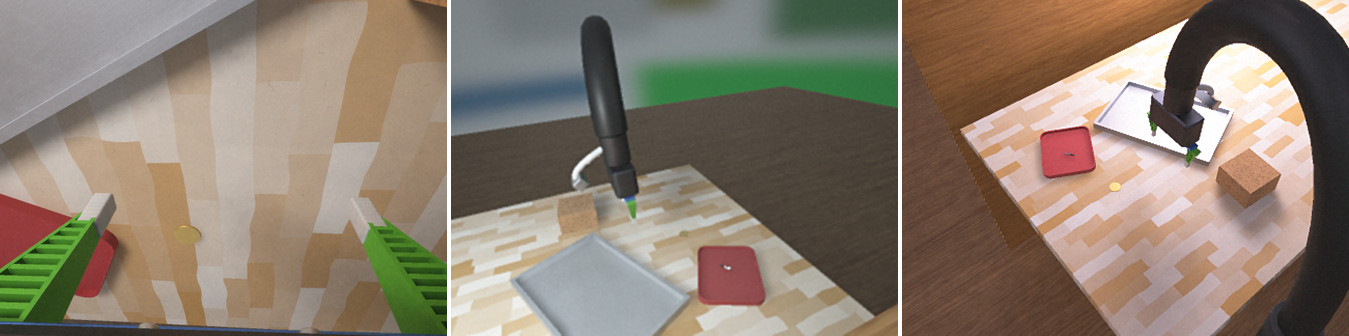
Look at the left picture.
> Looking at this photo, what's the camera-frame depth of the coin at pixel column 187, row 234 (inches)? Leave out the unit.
10.1
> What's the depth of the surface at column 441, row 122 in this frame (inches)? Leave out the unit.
6.9
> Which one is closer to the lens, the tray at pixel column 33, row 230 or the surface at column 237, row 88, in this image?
surface at column 237, row 88
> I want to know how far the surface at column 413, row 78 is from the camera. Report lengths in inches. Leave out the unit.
6.3
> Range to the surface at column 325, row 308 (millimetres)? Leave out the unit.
326
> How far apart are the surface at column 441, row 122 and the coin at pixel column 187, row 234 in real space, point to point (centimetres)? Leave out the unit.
21.5
